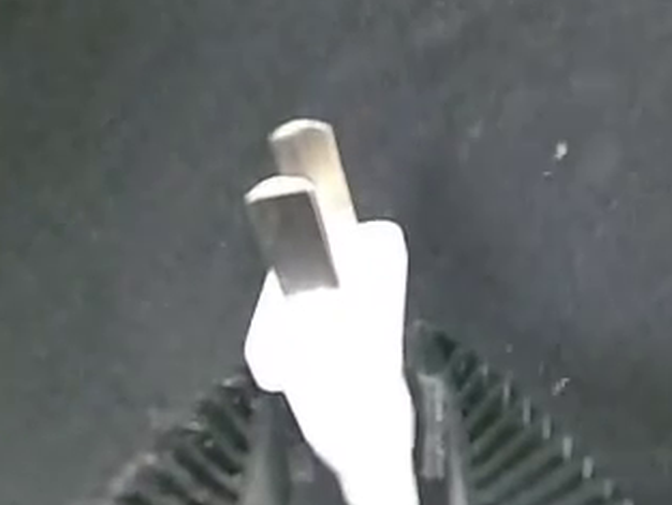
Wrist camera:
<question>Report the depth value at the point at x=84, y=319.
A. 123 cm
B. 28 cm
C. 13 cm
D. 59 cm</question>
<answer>C</answer>
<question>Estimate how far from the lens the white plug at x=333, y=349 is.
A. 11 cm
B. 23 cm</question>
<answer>A</answer>
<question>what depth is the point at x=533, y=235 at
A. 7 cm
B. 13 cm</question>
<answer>B</answer>
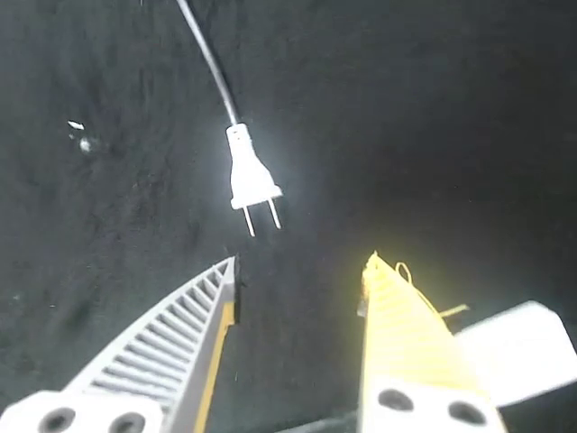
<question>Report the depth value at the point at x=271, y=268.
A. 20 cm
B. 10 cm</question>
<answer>A</answer>
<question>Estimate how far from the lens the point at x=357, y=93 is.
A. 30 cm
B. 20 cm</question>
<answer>B</answer>
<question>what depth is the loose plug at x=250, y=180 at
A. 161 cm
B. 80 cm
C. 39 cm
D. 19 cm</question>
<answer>D</answer>
